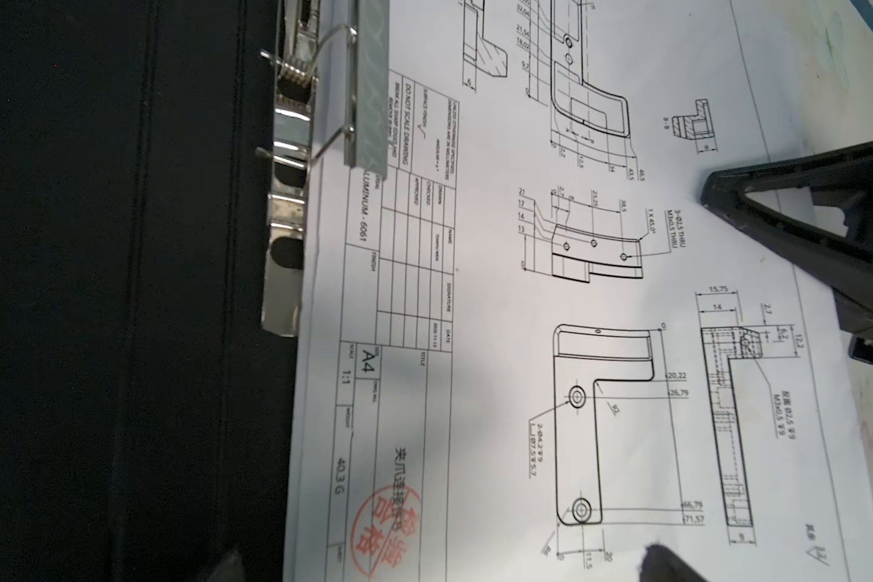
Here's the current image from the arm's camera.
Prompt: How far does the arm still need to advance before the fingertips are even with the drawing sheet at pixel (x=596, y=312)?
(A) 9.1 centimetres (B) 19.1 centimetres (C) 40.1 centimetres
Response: A

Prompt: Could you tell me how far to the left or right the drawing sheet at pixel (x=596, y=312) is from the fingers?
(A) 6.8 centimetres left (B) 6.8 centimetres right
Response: B

